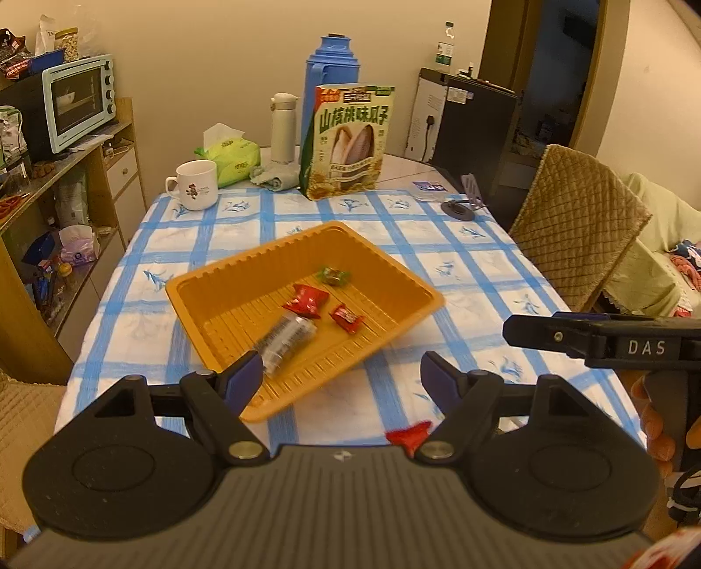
Distance of the ribbed orange plastic tray near x=210, y=302 from the lens? Tell me briefly. -> That's 0.393 m.
which is deeper the surface at x=556, y=36 or the surface at x=539, y=181
Tell me briefly. -> Looks like the surface at x=556, y=36.
what's the real distance the surface at x=539, y=181 to the surface at x=370, y=149
Tell me briefly. -> I get 0.659 m.
